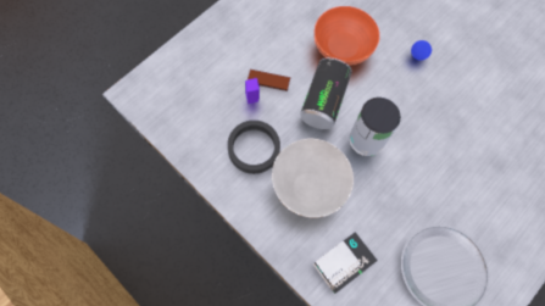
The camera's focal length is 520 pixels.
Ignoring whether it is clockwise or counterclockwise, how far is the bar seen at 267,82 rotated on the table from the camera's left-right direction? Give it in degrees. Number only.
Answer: 12
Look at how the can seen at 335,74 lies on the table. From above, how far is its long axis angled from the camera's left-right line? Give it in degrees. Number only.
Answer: 70
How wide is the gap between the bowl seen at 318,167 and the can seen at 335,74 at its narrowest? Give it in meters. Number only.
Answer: 0.048
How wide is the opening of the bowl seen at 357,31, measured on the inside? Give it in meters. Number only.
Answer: 0.124
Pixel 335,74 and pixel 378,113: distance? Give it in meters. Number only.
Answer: 0.129
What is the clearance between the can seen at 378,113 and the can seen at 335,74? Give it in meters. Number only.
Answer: 0.032
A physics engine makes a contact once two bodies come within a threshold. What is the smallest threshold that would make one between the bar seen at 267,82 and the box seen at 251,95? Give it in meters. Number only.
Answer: 0.012
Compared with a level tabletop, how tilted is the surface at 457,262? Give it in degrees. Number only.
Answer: 0
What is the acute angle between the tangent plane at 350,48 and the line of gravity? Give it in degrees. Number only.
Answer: 89
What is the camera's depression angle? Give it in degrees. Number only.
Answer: 71
